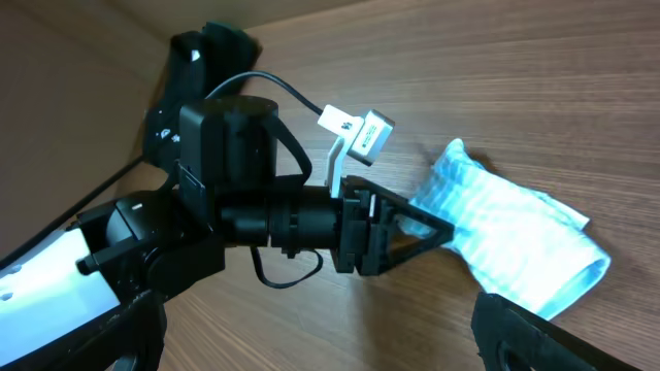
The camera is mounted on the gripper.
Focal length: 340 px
Q1. How far left or right of the fingertips is the cloth at (537, 263)?
A1. 16.7 cm right.

Q2. Along the tool's pointing axis, how far past the tip is the cloth at (537, 263)?
A2. Around 14.3 cm.

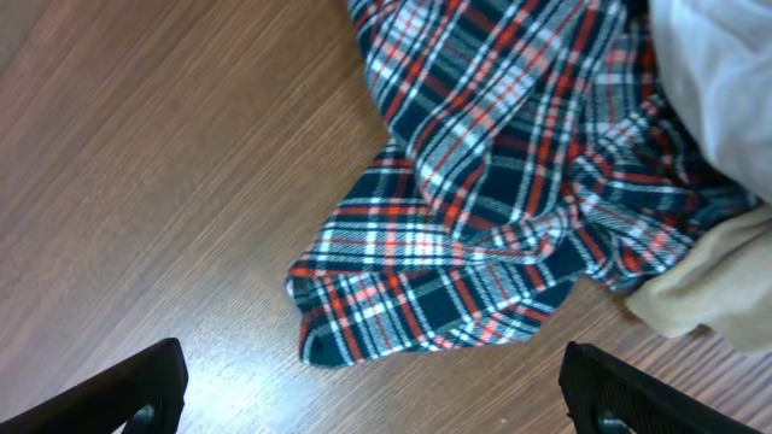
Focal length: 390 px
Q3. How far left or right of the fingertips is the cloth at (539, 182)?
A3. 8.0 cm right.

Q4. Along the tool's pointing axis, how far past the tip is the cloth at (539, 182)?
A4. Around 11.9 cm.

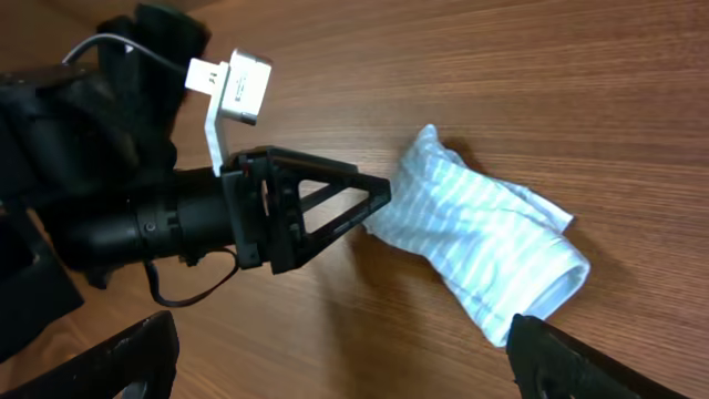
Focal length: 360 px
Q5. How far left or right of the fingertips is the cloth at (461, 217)?
A5. 7.8 cm right.

Q6. Along the tool's pointing axis, how far past the tip is the cloth?
A6. Around 15.7 cm.

